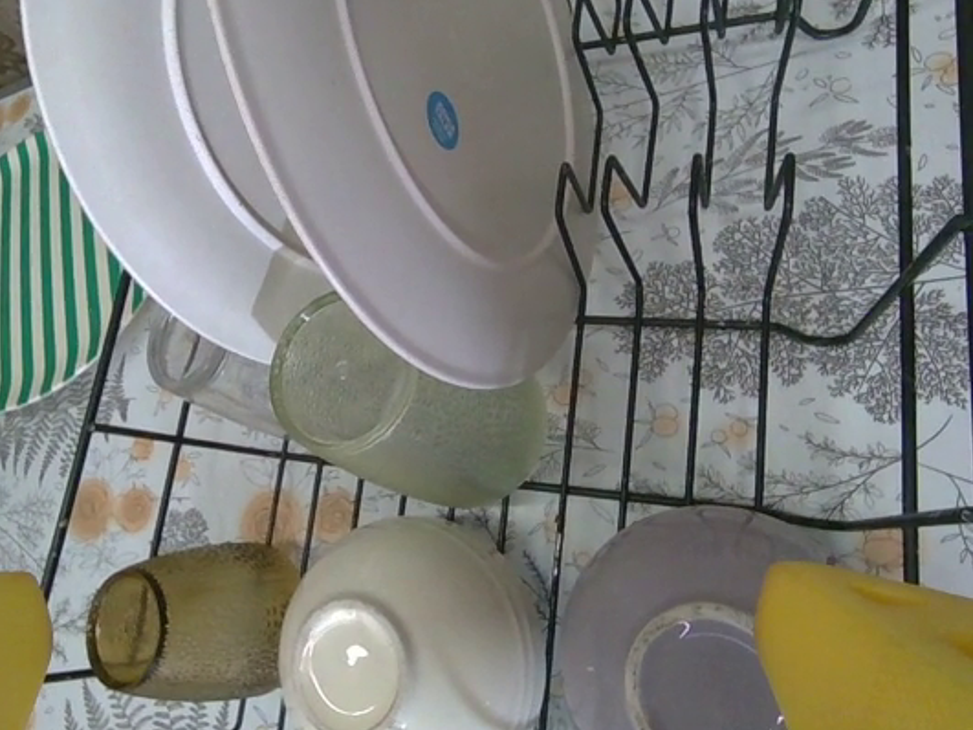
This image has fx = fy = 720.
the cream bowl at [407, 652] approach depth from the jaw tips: 4.5 inches.
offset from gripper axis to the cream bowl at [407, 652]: Right by 0.2 inches, down by 5.6 inches.
